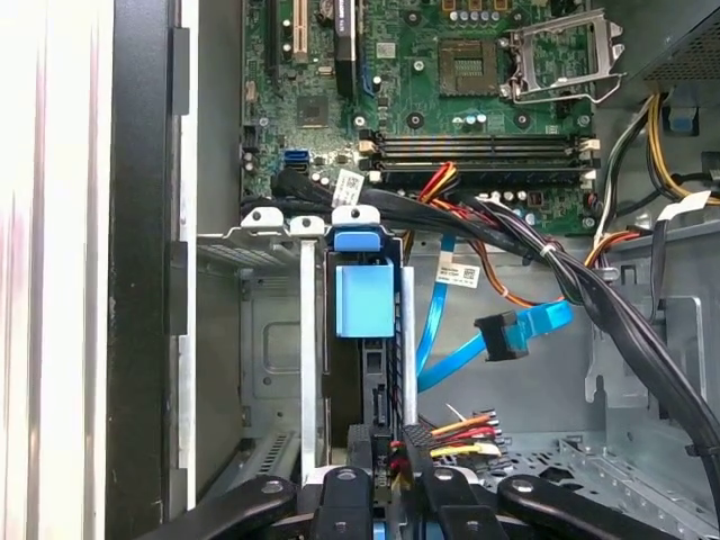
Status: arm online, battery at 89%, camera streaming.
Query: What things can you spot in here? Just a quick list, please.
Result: Circuit board, memory slots, cables, blue plastic piece, metal case, black gripper
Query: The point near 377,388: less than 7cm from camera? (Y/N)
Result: N
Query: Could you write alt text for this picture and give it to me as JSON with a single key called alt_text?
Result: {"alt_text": "Inside of an open computer case with a green circuit board, tangled cables, and black gripper fingers at the bottom edge"}
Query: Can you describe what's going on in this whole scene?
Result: The camera looks into an opened metal computer case with a green circuit board at the top and bundles of black and coloured cables running across it. A bright blue plastic piece sits on a drive bay near the middle, and flat blue cables lie beside it. Black gripper fingers reach in from the bottom edge.
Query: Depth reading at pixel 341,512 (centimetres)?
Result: 9.2cm from the camera.
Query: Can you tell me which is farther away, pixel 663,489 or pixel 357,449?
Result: That would be pixel 663,489.
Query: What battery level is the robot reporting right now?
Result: The battery is at 89%.
